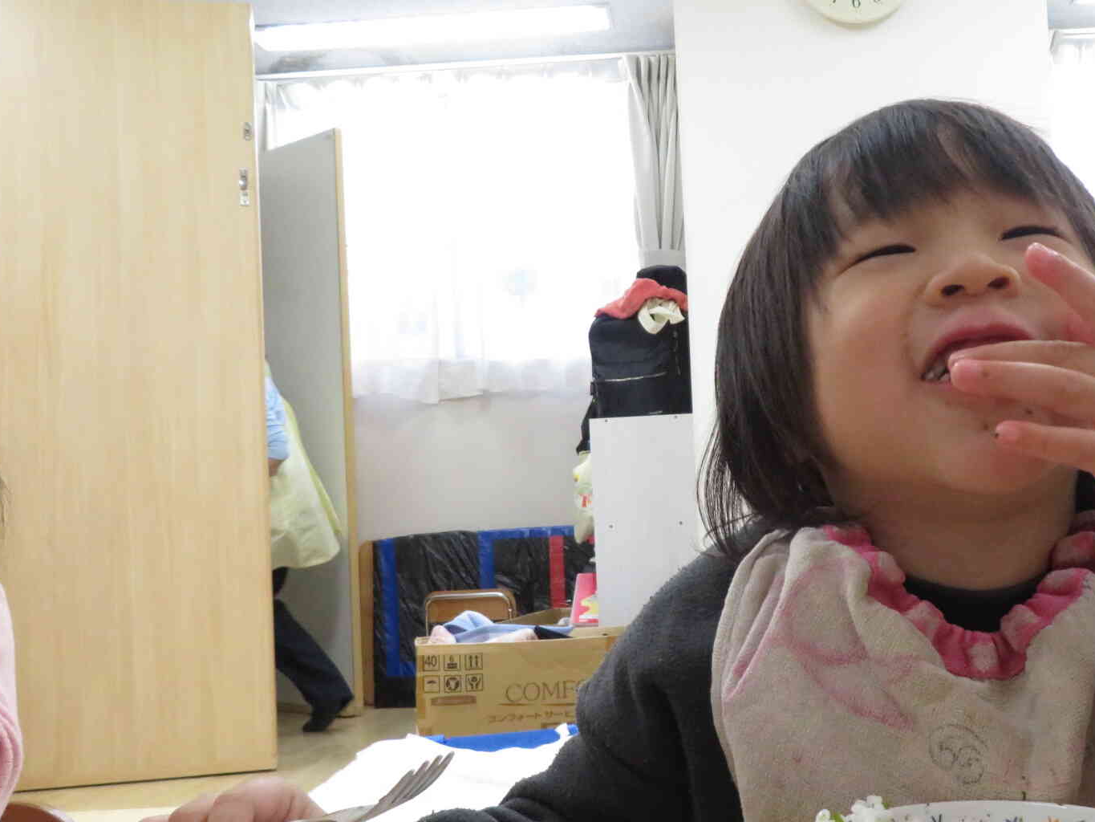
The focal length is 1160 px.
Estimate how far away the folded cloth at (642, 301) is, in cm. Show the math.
Opposite edges: (596, 315), (686, 296)
Actual span ≈ 28.8 cm
Apparent span = √((686 − 596)² + (315 − 296)²) = 92 px
Distance from the camera = focal length × actual span ÷ apparent span = 1160 × 28.8 ÷ 92 = 363.1 cm
